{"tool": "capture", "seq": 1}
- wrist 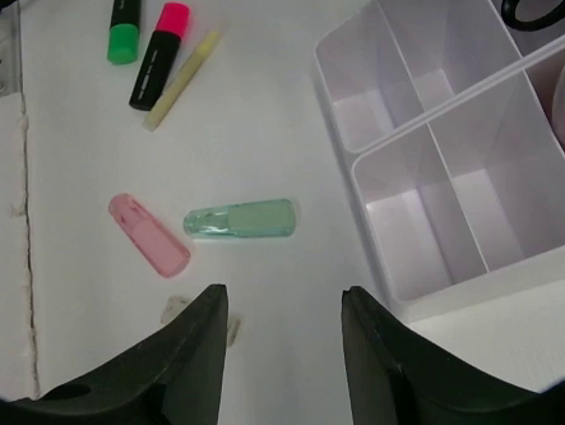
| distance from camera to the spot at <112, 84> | 45.8 centimetres |
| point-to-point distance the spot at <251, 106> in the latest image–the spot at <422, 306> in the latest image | 22.5 centimetres |
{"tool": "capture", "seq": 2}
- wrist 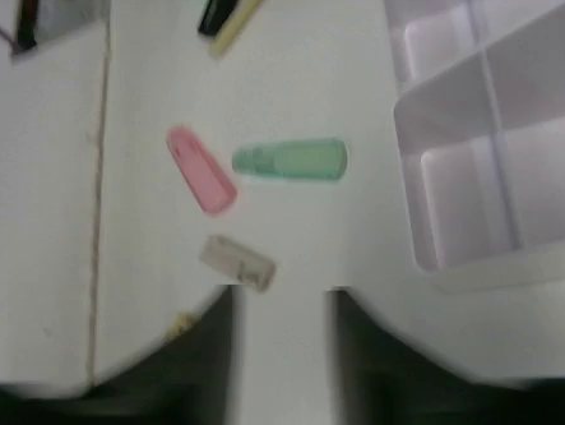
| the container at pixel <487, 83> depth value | 22.2 centimetres |
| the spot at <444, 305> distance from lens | 28.4 centimetres |
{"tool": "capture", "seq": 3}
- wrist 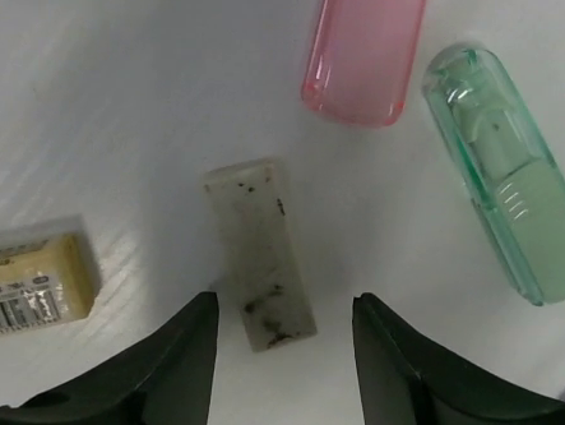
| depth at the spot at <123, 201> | 13.7 centimetres |
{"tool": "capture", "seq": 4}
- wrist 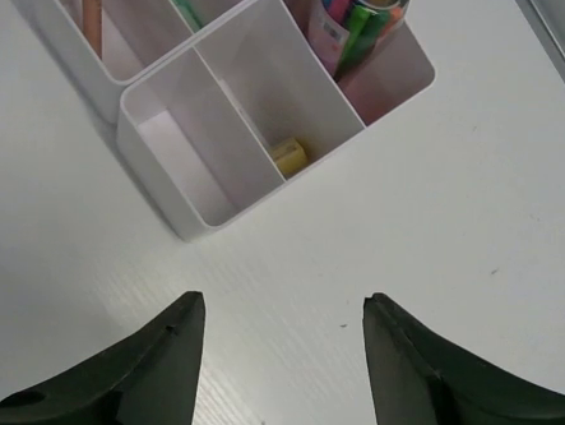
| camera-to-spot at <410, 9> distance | 46.6 centimetres |
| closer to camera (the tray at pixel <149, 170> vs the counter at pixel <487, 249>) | The tray |
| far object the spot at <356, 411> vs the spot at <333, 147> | The spot at <356, 411> |
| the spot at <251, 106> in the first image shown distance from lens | 41.9 centimetres |
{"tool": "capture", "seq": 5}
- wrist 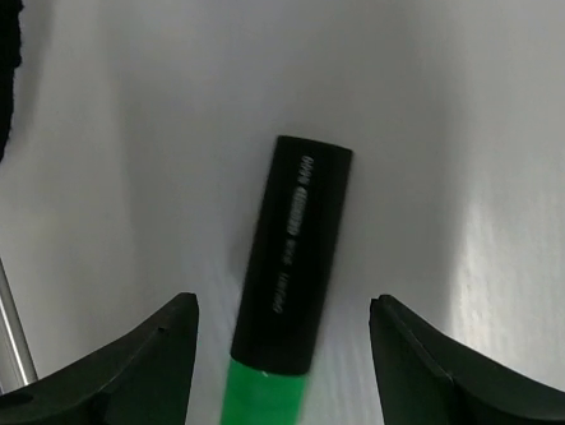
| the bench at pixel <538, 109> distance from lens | 14.2 centimetres |
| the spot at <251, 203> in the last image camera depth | 16.2 centimetres |
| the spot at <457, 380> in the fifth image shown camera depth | 8.0 centimetres |
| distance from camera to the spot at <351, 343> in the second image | 10.8 centimetres |
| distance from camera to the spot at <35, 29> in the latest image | 16.5 centimetres |
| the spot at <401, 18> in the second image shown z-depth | 33.5 centimetres |
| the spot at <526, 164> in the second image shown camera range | 28.6 centimetres |
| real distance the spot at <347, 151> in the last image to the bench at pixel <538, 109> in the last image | 5.6 centimetres |
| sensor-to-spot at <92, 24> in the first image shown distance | 49.1 centimetres |
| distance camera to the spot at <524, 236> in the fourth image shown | 46.6 centimetres |
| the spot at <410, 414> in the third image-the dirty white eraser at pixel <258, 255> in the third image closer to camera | The spot at <410, 414> in the third image |
